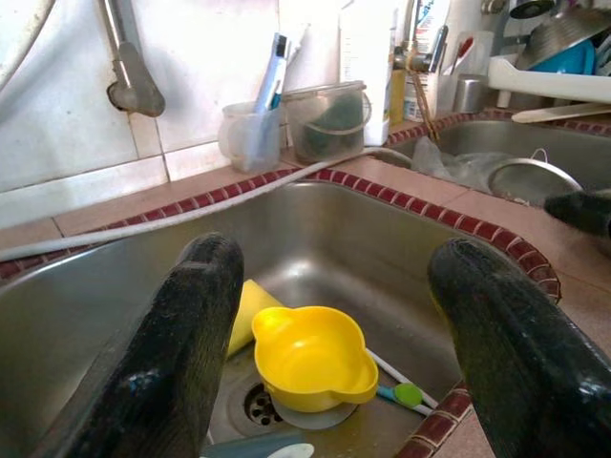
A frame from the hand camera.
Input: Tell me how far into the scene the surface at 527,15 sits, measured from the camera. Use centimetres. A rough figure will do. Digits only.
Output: 51
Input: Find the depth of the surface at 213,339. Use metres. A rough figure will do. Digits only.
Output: 0.08
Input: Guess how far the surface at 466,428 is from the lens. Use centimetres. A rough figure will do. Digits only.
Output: 19
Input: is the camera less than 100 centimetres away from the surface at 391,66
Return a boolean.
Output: true
